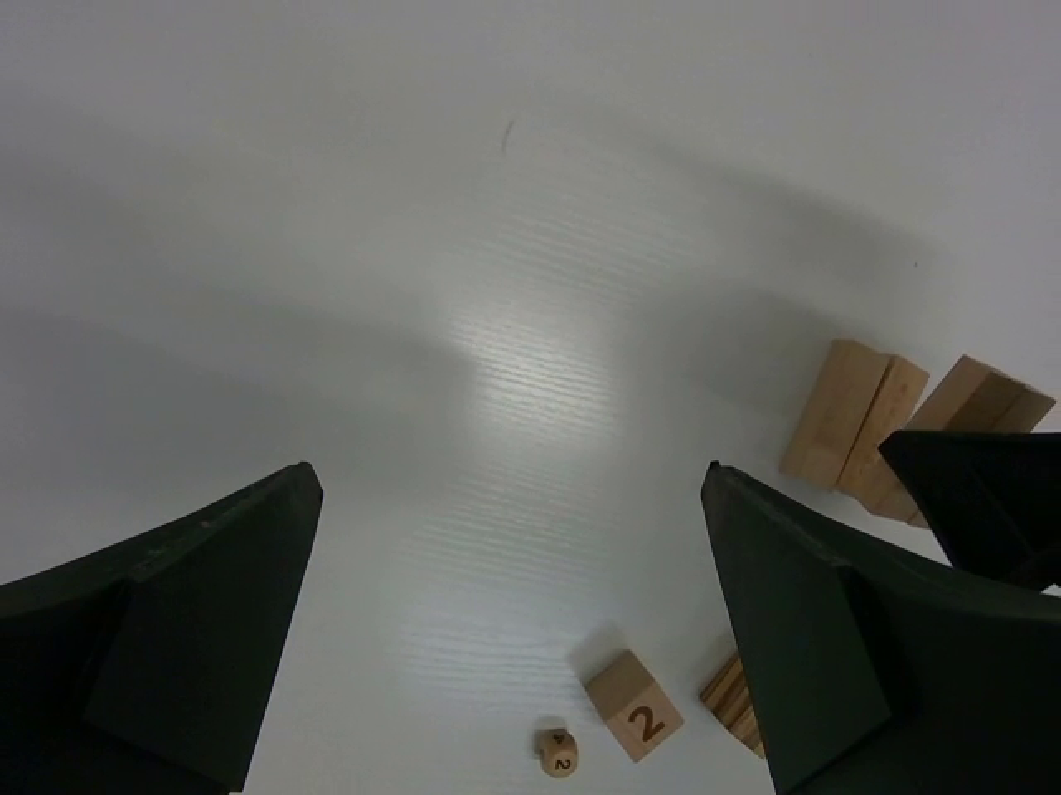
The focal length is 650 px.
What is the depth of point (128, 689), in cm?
8.2
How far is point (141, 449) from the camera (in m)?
0.254
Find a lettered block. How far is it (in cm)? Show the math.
Location: (632, 703)
Edge pixels: (607, 725), (657, 686)
Span in the image = √((657 − 607)² + (725 − 686)²) = 63 px
Actual span ≈ 2.9 cm
Distance from the camera = focal length × actual span ÷ span in the image = 650 × 2.9 ÷ 63 = 29.9 cm
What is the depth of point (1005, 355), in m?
0.363
